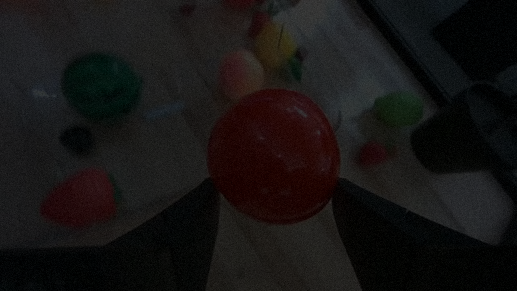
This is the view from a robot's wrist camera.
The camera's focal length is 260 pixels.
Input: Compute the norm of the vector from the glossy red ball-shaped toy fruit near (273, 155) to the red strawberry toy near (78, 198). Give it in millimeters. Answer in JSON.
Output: {"estimate_mm": 166}
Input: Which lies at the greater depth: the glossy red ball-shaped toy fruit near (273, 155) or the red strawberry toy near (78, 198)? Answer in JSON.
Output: {"estimate": "red strawberry toy"}
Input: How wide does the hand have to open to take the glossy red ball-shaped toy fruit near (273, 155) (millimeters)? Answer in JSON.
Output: {"estimate_mm": 49}
